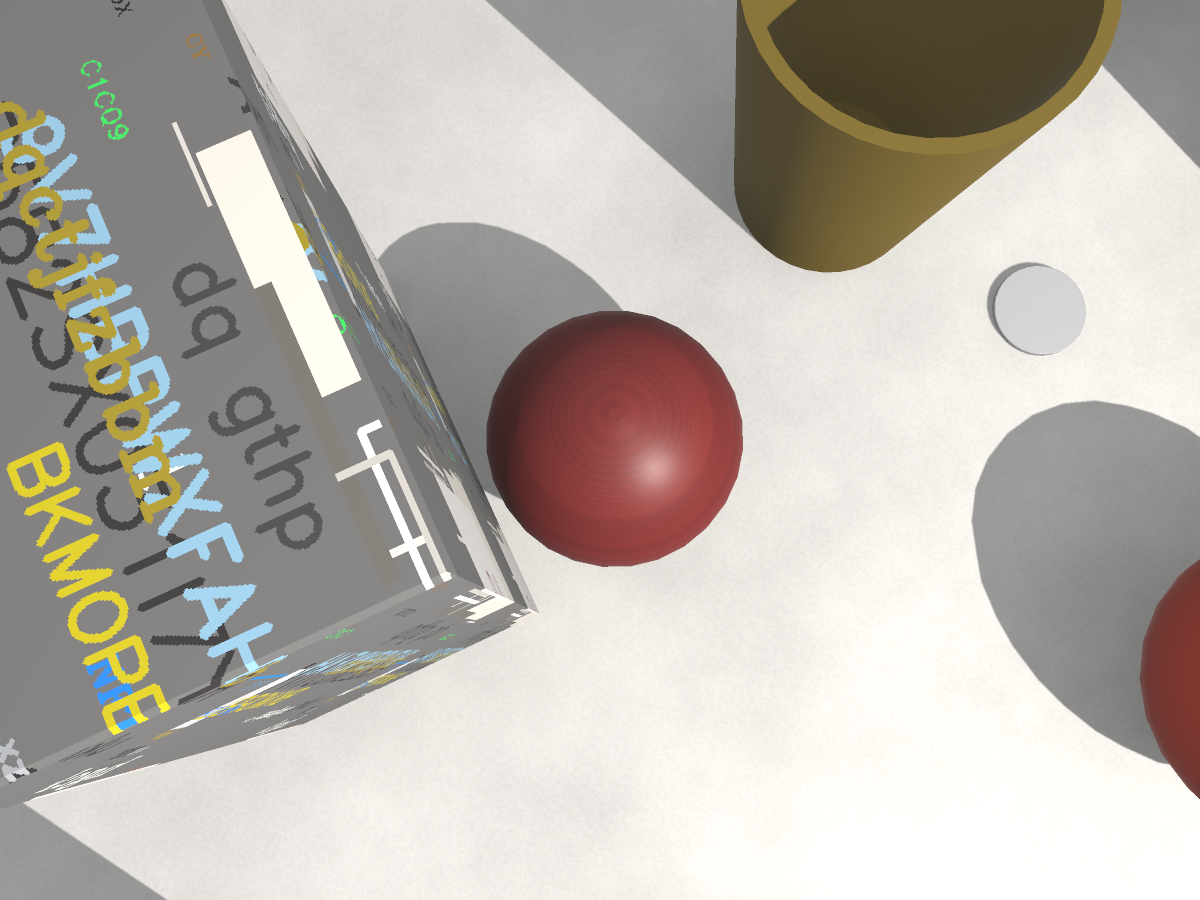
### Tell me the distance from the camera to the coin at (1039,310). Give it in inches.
11.7 inches

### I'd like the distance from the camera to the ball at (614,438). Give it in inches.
9.4 inches

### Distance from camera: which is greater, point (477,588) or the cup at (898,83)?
the cup at (898,83)

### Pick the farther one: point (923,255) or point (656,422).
point (923,255)

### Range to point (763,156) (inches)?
9.7 inches

